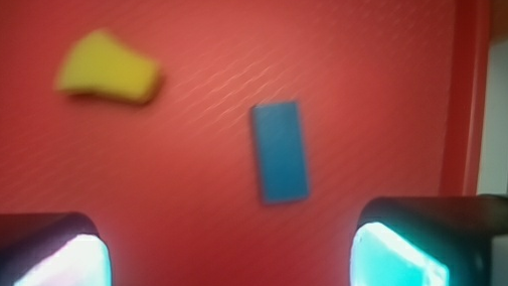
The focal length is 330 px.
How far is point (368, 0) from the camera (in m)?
0.235
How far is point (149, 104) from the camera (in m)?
0.225
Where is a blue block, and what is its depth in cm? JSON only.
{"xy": [275, 121], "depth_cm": 21.3}
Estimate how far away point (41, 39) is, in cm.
23.0
